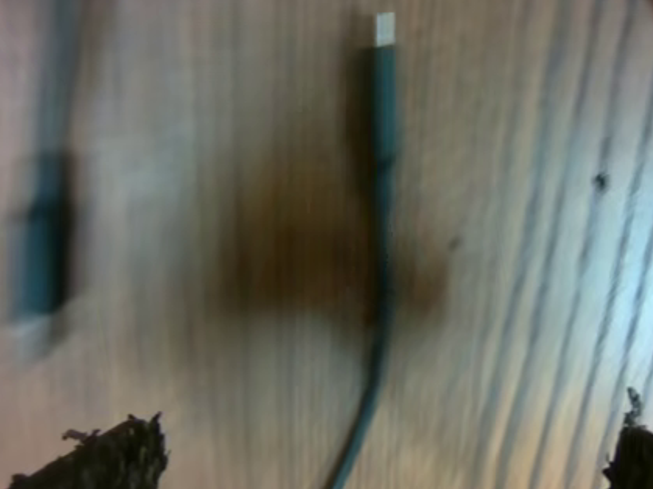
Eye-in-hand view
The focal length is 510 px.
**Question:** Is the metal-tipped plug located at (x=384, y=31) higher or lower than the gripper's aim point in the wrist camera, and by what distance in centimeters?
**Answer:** up by 7.2

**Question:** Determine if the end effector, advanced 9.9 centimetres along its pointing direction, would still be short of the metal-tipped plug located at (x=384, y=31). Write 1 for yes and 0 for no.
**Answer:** 0

